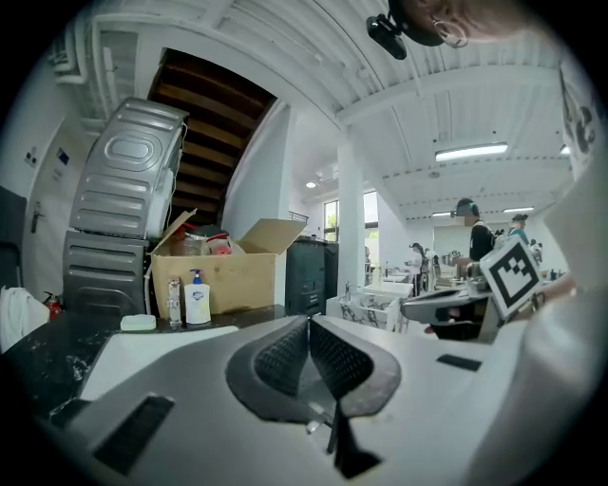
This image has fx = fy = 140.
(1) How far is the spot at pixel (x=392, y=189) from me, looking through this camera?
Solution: 310 centimetres
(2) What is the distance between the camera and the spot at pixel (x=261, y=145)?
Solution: 151 centimetres
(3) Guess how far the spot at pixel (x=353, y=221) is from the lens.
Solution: 152 centimetres
